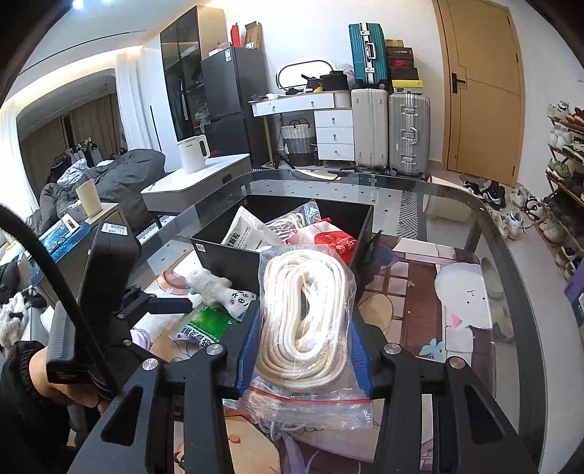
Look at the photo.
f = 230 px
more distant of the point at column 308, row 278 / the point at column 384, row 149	the point at column 384, row 149
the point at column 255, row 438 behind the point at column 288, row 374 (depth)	3.4 cm
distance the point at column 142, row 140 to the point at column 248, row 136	208.8 cm
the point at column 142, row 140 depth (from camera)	251.7 cm
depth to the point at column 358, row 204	24.9 cm
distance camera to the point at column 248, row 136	203.9 cm
